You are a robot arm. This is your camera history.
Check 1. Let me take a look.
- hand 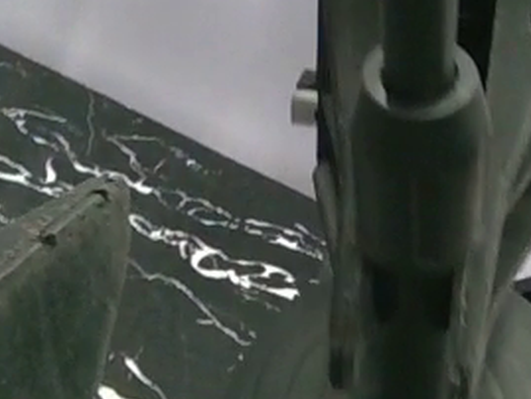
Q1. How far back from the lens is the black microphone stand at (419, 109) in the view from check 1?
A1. 0.130 metres.

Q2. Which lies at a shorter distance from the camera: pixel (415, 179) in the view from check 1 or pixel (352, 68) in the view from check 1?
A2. Pixel (415, 179) in the view from check 1.

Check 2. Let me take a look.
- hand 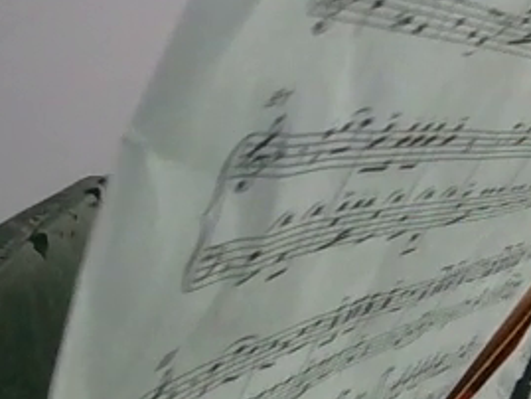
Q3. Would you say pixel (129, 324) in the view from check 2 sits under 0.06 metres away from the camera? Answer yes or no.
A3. No.

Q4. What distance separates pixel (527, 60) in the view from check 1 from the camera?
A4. 0.175 metres.

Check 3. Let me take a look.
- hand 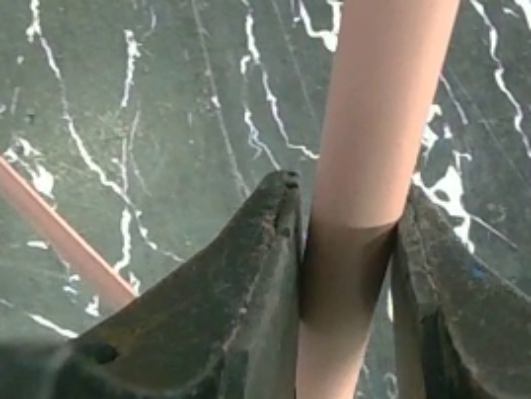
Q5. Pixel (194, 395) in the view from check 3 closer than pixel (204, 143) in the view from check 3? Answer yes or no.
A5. Yes.

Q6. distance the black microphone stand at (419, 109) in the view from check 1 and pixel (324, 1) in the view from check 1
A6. 0.069 metres.

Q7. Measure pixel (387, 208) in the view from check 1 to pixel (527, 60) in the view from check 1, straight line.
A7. 0.055 metres.

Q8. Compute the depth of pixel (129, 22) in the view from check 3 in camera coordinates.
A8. 0.298 metres.

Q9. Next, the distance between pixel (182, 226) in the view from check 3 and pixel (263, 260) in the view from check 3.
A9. 0.193 metres.

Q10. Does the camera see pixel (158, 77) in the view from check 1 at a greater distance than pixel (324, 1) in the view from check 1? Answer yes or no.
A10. Yes.

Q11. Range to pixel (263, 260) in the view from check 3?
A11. 0.108 metres.

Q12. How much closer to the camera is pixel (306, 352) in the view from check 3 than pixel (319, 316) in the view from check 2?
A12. 0.029 metres.

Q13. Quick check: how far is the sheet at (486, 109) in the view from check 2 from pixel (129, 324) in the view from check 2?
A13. 0.085 metres.

